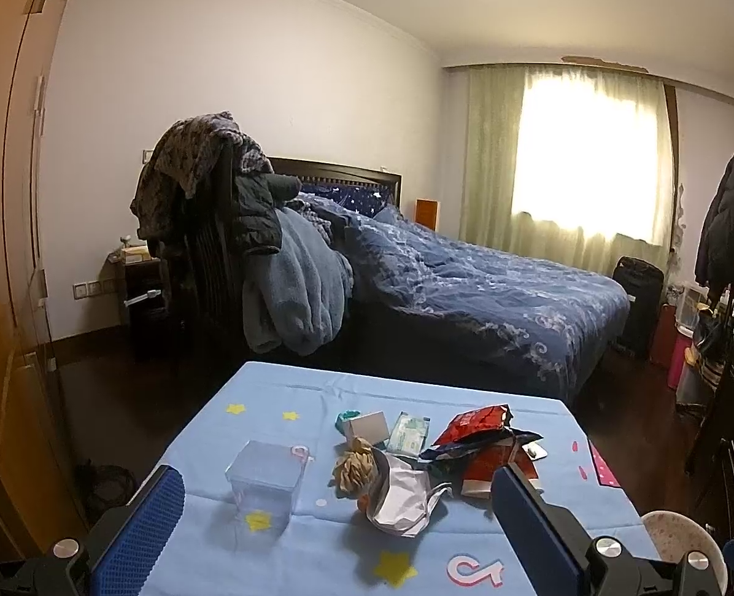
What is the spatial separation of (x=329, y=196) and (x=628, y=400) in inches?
89.22

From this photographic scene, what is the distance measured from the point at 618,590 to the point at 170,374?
191.5cm

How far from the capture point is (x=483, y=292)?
3.471 ft

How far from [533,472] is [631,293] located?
2783mm

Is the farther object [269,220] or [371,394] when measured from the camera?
[269,220]

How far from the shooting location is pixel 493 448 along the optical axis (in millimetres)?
380

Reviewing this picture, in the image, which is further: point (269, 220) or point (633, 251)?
point (633, 251)

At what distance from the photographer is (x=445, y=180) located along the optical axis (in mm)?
3828

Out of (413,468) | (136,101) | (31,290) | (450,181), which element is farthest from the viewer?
(450,181)

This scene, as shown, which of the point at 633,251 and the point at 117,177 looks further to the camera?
the point at 633,251

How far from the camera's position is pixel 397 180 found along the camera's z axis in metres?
3.369

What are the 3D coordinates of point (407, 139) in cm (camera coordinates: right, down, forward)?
(41.0, -154.3, 339.5)

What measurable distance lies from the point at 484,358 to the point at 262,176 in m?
0.714

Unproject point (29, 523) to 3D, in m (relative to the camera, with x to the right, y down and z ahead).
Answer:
(-0.293, 0.182, 0.180)

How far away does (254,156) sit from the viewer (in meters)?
0.889

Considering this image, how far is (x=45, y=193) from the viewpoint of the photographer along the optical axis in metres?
1.436

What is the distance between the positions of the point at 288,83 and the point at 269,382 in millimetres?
2549

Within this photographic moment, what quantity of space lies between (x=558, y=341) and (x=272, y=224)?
723 mm

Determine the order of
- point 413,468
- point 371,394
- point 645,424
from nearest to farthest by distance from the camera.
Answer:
point 413,468
point 371,394
point 645,424

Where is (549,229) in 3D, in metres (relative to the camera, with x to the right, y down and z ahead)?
(1.689, -0.682, 3.173)

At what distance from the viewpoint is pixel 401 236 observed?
125.3 cm

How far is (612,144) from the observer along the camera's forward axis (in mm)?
2623

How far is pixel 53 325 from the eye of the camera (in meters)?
1.589
